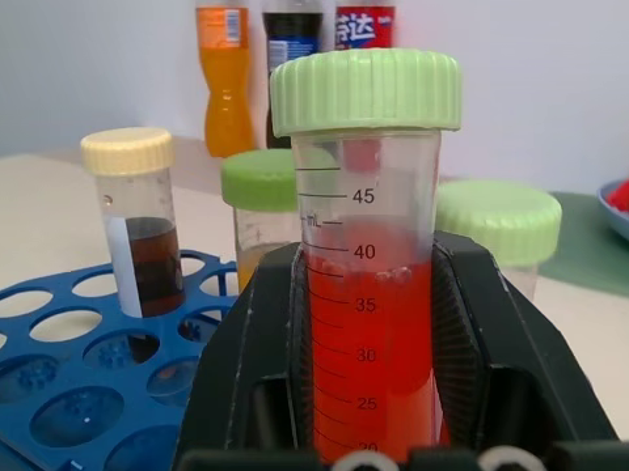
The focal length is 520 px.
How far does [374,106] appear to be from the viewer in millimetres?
82

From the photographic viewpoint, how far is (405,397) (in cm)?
10.0

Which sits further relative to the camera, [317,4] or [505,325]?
[317,4]

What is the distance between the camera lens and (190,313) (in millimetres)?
212

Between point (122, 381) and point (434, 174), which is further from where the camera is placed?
point (122, 381)

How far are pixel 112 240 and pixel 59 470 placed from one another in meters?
0.092

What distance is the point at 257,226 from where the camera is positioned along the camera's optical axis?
15.9cm

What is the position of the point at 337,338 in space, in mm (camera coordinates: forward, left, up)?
(97, -4, -19)

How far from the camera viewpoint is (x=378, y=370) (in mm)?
97

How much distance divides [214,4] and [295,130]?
1.916 ft

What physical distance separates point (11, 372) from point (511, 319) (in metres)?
0.181

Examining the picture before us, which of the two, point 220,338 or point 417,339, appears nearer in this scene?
point 220,338

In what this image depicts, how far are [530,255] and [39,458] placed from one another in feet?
0.444

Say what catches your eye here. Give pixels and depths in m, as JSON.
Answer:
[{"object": "red tube", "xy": [368, 331], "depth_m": 0.095}]

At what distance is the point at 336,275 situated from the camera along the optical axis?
94 mm

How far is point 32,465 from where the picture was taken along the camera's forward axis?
0.149 metres

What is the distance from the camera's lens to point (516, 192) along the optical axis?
12.4 centimetres

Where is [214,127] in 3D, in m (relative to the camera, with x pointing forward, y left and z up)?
(0.653, 0.126, 0.136)
